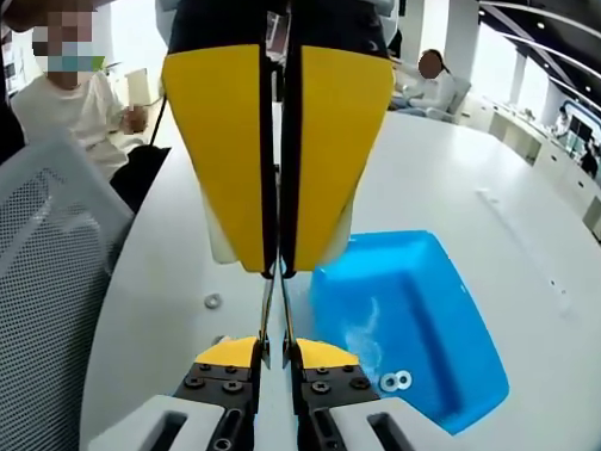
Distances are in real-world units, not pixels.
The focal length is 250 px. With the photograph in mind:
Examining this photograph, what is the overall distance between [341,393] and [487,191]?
0.519m

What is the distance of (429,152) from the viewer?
0.507 metres

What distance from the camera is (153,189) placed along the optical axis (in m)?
0.320

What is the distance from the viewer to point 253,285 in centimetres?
22.0

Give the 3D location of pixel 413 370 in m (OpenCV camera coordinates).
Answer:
(0.094, 0.116, 0.165)

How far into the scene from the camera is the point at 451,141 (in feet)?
1.989

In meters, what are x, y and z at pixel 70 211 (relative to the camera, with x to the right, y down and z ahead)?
(-0.243, -0.015, 0.185)

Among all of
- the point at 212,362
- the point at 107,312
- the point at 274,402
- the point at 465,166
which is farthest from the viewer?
the point at 465,166

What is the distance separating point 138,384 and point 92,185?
0.220 meters

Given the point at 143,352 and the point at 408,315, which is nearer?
the point at 143,352

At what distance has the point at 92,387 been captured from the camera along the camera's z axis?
0.117 metres

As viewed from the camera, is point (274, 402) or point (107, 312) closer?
point (274, 402)

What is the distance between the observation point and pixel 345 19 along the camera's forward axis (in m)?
0.042

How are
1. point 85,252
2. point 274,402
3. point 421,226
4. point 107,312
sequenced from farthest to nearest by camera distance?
point 421,226
point 85,252
point 107,312
point 274,402

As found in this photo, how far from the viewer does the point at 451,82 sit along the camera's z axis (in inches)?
60.98

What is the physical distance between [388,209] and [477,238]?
0.480 ft

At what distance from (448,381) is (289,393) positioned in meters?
0.133

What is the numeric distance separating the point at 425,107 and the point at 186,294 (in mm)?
2119

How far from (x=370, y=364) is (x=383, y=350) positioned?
0.017m

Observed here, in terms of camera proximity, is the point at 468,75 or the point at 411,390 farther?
the point at 468,75

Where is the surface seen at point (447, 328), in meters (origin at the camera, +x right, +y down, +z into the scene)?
(0.128, 0.087, 0.176)

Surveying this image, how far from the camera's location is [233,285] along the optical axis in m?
0.217

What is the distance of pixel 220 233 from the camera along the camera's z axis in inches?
1.87
